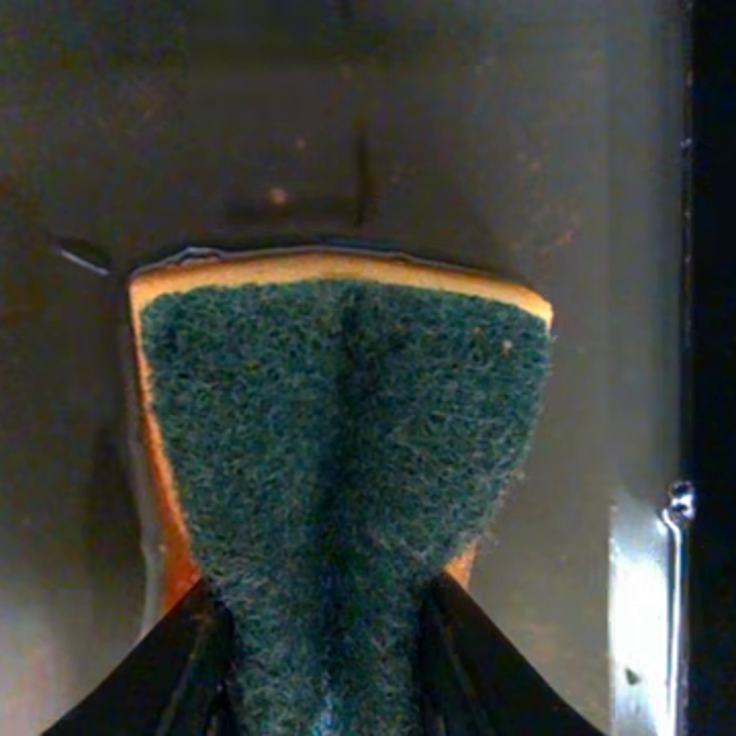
in-plane offset from the gripper axis to the sponge seen at (342, 450): 0.003 meters right, 0.024 meters up
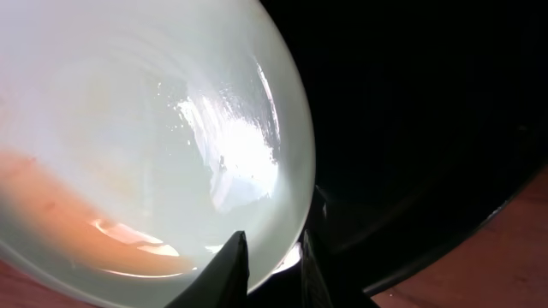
in-plane offset from the gripper axis to the plate seen at (128, 128): 0.070 meters left, 0.025 meters up
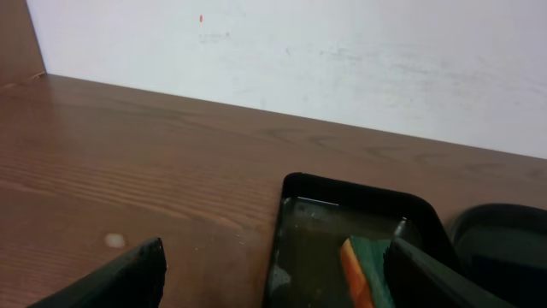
in-plane offset from the gripper axis to the orange-and-green sponge seen at (363, 269): 0.083 meters right, 0.139 meters down
